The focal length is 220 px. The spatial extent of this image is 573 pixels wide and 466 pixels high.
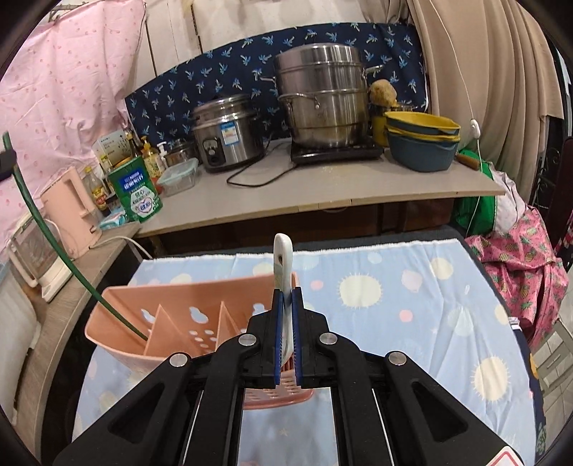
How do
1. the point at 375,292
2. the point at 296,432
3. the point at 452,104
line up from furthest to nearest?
the point at 452,104, the point at 375,292, the point at 296,432

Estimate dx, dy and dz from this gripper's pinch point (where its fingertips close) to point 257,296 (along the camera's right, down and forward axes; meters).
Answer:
(-0.025, 0.006, 0.038)

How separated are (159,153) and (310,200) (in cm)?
78.0

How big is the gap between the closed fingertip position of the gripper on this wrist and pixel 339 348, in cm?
6.2

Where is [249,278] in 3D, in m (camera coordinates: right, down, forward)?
(-0.028, 0.027, 0.156)

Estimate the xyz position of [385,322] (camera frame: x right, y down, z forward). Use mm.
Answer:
(124, 104, 250)

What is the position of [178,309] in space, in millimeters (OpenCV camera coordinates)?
(-98, 61, 174)

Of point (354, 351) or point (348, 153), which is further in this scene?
point (348, 153)

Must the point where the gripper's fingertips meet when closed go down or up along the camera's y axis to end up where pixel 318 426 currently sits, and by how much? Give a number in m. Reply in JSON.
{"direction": "down", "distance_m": 0.151}

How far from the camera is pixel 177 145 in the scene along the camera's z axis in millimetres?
857

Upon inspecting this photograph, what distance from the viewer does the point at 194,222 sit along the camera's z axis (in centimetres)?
50.2

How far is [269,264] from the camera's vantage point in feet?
1.207

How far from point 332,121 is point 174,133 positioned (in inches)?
32.76

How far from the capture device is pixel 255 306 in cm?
17.3

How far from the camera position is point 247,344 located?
0.243 ft

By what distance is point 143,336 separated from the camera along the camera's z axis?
6.79 inches

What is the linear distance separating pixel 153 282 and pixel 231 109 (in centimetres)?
58.7

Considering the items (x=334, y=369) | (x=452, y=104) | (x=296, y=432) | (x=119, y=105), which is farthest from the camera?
(x=119, y=105)

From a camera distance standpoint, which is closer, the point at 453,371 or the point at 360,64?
the point at 453,371

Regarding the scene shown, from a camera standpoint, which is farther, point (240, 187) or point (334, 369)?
point (240, 187)

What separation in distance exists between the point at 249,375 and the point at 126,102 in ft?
4.423

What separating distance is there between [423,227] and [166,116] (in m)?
1.218

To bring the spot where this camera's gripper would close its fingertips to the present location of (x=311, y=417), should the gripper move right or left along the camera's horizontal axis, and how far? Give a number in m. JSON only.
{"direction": "right", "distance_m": 0.023}

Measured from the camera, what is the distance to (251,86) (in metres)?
0.776

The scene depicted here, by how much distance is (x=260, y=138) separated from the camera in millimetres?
764

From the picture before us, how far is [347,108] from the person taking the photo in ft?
1.733

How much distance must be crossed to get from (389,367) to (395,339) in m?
0.211
